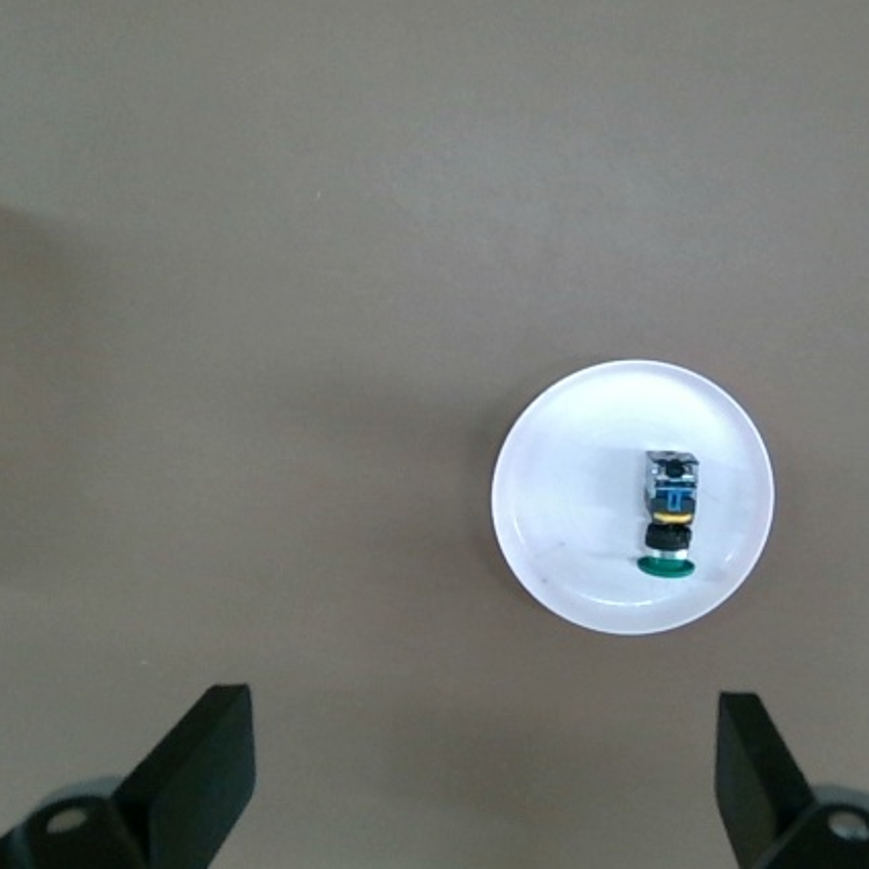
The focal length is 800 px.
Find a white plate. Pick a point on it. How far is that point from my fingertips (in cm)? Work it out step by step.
Where the fingertips would meet: at (491, 710), depth ≈ 16.4 cm
White plate: at (568, 474), depth ≈ 53.5 cm
Ahead = object depth - fingertip depth = 53.5 - 16.4 = 37.1 cm
Right of the fingertips ≈ 2.7 cm
Down from the fingertips ≈ -2.4 cm
Total distance = √(ahead² + right² + down²) = √(37.1² + 2.7² + (-2.4)²) = 37.3 cm
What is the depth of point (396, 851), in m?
0.583
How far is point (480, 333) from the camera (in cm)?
52.5
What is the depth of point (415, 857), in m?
0.584
